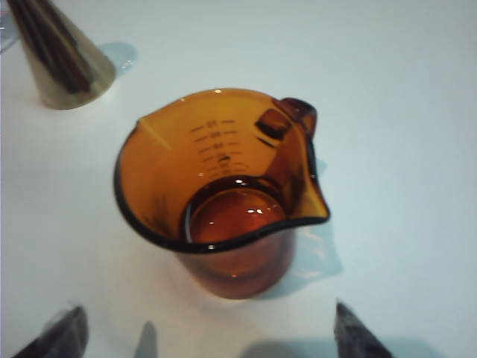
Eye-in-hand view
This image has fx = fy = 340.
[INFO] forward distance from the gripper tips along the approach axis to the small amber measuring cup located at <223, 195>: 2.4 in
